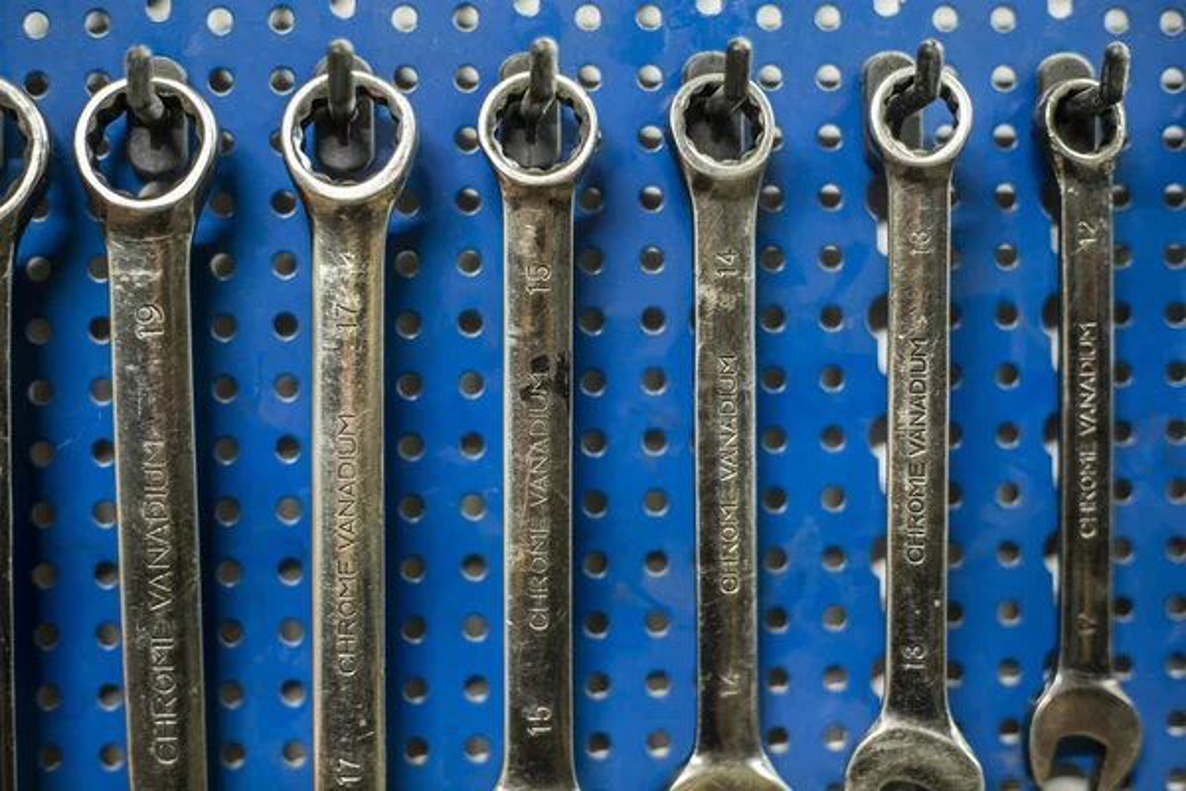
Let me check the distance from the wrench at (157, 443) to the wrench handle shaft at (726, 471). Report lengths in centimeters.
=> 11.4
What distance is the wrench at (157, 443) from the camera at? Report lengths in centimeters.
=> 34.3
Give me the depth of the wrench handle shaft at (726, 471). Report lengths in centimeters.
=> 35.5
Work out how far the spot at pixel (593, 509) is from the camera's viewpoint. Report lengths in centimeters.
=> 36.8
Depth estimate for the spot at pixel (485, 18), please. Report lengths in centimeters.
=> 36.7
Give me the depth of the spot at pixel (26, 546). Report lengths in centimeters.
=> 36.2
